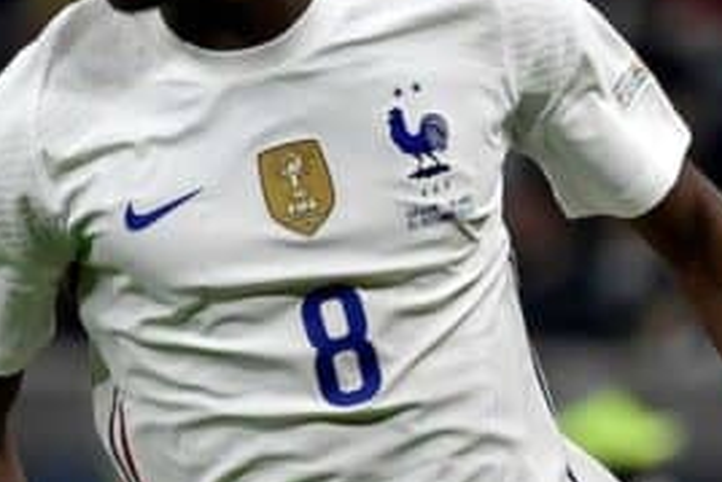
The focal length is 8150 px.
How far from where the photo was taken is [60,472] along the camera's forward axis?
2587cm

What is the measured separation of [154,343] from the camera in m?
9.83

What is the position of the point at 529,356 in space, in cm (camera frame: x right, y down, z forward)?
(21, 14, 1015)

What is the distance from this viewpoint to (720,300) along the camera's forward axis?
33.1ft

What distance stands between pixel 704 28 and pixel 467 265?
19.6 metres

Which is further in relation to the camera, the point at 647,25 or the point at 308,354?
the point at 647,25

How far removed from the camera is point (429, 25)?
9.86 meters

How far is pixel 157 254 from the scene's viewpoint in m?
9.74

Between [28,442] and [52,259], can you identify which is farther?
[28,442]

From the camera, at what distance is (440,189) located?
32.3 feet

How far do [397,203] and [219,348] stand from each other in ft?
0.91

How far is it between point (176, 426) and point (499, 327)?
0.43 m

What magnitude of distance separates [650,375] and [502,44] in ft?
47.4

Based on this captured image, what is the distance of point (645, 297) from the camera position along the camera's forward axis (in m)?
27.4

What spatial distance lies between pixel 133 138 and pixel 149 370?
1.00ft

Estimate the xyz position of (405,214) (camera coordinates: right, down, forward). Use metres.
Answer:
(0.05, -0.03, 9.79)

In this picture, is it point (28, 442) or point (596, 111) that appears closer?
point (596, 111)

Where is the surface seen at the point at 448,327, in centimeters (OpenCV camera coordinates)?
(11, 10, 982)

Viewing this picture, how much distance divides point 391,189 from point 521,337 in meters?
0.40

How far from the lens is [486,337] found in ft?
32.5

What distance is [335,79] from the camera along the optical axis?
32.1 ft
